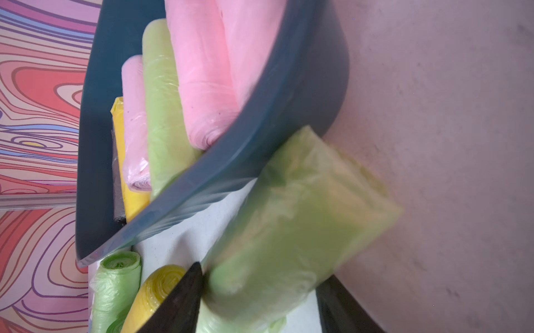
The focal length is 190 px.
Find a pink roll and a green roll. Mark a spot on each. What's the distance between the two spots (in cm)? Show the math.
Pink roll: at (136, 168), depth ≈ 16.3 cm
Green roll: at (173, 155), depth ≈ 13.4 cm
Gap across the image ≈ 4.6 cm
Depth gap = 16.3 − 13.4 = 2.9 cm
Straight-line distance = √(gap across the image² + depth gap²) = √(4.6² + 2.9²) = 5.4 cm
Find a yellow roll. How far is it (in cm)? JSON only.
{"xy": [162, 281], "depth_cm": 16.4}
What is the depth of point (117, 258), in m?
0.276
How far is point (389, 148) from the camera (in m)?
0.087
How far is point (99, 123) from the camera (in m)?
0.306
